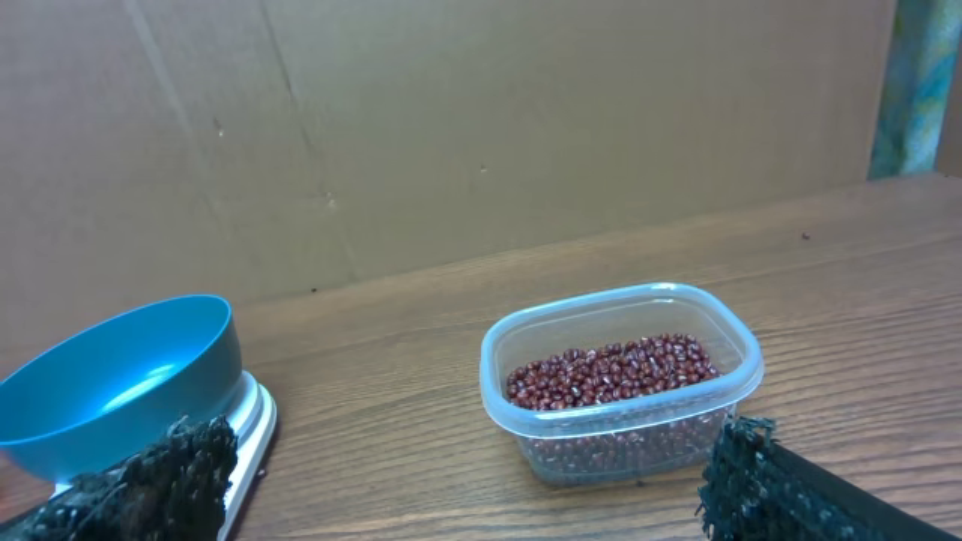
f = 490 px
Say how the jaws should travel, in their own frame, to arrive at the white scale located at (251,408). You'd move 176 mm to the left, 184 mm down and 225 mm forward.
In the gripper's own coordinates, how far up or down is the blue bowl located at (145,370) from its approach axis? The gripper's vertical error to the blue bowl located at (145,370), expressed in its own frame, is 184 mm down.
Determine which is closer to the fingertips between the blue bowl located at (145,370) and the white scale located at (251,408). The white scale sits closer.
